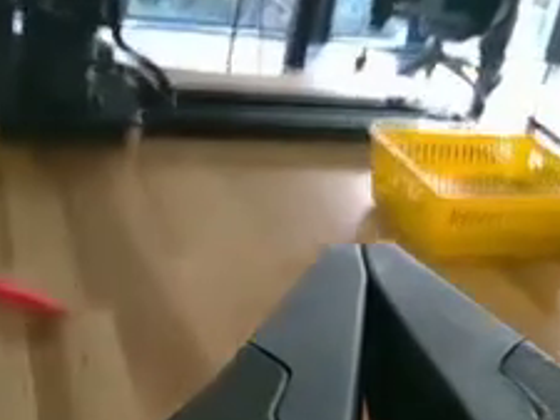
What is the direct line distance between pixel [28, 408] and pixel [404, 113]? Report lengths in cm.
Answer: I'd say 49.6 centimetres.
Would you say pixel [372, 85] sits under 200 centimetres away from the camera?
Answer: Yep.
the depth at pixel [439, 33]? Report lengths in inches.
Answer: Around 102.6 inches.
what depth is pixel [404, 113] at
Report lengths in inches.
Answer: 30.0 inches, roughly.
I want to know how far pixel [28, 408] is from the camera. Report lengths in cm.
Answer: 36.0 centimetres.
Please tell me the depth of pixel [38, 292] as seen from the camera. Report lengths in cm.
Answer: That's 43.5 centimetres.
